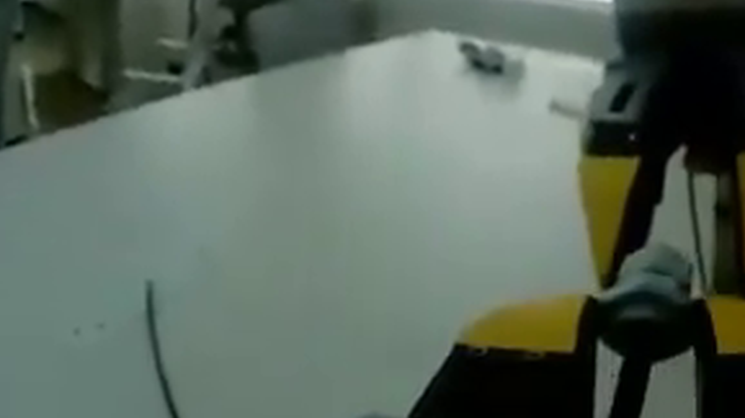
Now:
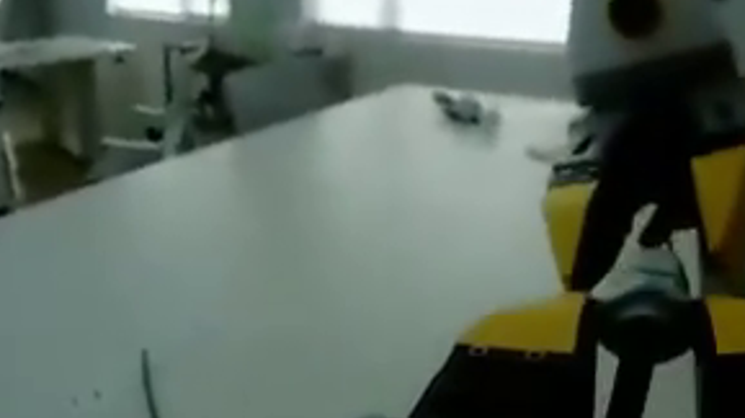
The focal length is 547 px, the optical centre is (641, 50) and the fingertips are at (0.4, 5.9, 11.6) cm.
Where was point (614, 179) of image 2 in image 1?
[651, 144]
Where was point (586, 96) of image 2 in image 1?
[629, 43]
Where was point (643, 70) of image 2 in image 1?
[697, 19]
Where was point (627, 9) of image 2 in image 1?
out of view
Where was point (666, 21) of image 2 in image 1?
out of view
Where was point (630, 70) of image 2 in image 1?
[683, 19]
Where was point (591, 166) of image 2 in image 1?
[630, 131]
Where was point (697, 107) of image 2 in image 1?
out of view
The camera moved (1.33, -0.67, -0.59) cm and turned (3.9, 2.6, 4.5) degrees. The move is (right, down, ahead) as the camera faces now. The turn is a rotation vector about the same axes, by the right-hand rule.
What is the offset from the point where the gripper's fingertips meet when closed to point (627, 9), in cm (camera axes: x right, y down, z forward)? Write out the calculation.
In image 1: out of view, so can't triangulate
Depth by eye ≈ 24.4 cm
Right of the camera = (x - centre x) × depth / focal length = (627 - 641) × 24.4 / 547 = -0.6 cm
Down from the camera = (y - centre y) × depth / focal length = (9 - 50) × 24.4 / 547 = -1.8 cm
Offset = (right, down, depth) - fingertips = (-0.6, -1.8, 24.4) - (0.4, 5.9, 11.6) = (-1.0, -7.7, 12.8) cm
Between the fingers? no
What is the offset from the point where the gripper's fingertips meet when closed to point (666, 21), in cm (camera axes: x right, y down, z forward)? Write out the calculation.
In image 1: out of view, so can't triangulate
Depth by eye ≈ 24.0 cm
Right of the camera = (x - centre x) × depth / focal length = (666 - 641) × 24.0 / 547 = 1.1 cm
Down from the camera = (y - centre y) × depth / focal length = (21 - 50) × 24.0 / 547 = -1.3 cm
Offset = (right, down, depth) - fingertips = (1.1, -1.3, 24.0) - (0.4, 5.9, 11.6) = (0.7, -7.2, 12.4) cm
Between the fingers? no
